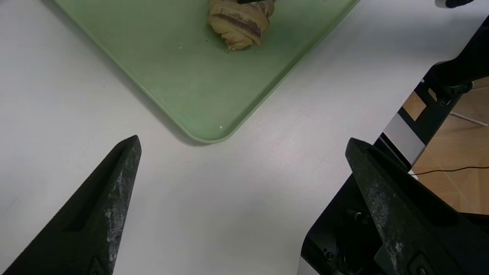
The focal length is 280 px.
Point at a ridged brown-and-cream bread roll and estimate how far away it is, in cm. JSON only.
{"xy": [241, 23], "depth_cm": 26.2}
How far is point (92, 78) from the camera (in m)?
0.257
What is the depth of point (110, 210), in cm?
8.7
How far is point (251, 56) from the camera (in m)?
0.303
